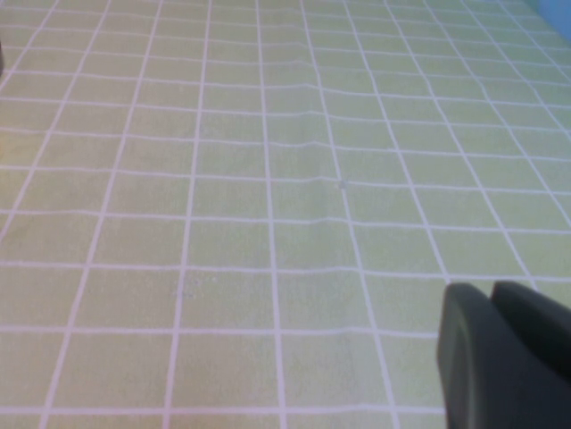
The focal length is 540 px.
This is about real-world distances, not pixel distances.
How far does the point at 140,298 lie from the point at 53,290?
0.049m

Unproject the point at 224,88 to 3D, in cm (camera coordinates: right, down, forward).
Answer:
(-5.6, -12.8, 50.6)

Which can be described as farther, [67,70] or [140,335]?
[67,70]

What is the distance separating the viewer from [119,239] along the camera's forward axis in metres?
0.347

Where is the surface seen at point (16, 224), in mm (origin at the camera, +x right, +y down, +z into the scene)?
(-170, -1, 348)

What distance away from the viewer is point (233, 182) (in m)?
0.405

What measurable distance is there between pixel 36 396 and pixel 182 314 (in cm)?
8.2

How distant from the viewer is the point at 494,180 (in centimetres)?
44.8

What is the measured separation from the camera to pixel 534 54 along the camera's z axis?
0.650 m

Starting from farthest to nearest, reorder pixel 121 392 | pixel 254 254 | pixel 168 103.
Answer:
pixel 168 103 > pixel 254 254 > pixel 121 392

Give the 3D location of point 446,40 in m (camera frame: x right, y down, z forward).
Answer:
(0.193, -0.220, 0.648)

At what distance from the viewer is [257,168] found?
42.2 cm

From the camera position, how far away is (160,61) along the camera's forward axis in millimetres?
529

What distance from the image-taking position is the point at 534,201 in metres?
0.429

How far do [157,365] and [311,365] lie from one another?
80mm

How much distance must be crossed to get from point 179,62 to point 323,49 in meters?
0.160

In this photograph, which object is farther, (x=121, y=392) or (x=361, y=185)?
(x=361, y=185)

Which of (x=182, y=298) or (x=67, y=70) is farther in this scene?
(x=67, y=70)

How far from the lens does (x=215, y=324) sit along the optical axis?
30.1 cm

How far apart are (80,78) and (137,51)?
7.3cm

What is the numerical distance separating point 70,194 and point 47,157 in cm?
4.8

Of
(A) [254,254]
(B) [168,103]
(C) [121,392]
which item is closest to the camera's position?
(C) [121,392]

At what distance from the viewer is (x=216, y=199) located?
1.273 ft
